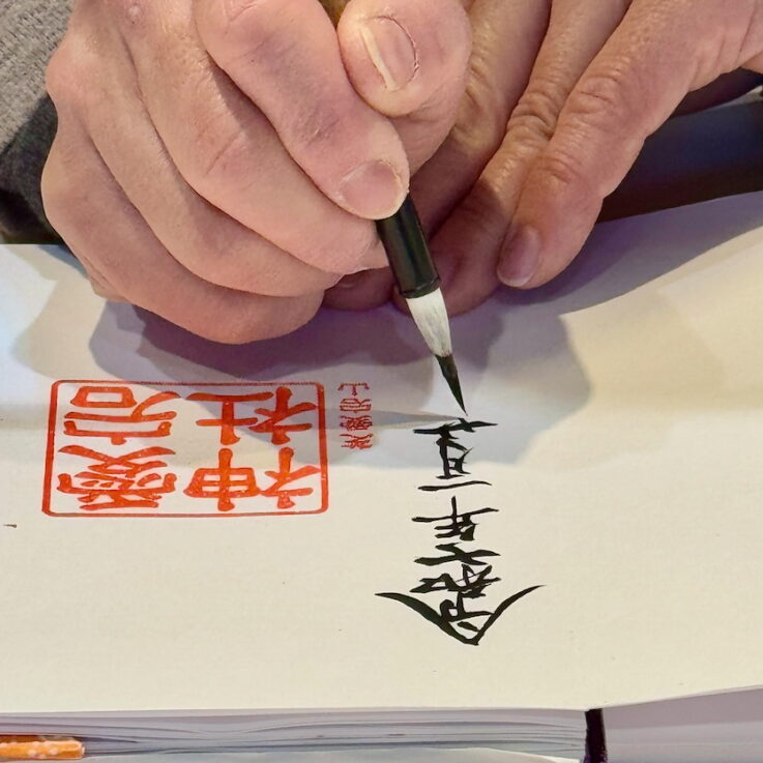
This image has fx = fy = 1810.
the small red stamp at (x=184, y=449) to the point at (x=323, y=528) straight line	3.4 cm.
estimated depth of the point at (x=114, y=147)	32.6 cm.
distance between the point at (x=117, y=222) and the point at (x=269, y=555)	7.3 cm.
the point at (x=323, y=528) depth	30.7 cm.
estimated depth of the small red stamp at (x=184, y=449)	32.6 cm.
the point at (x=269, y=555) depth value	30.2 cm.
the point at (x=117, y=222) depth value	33.6 cm.
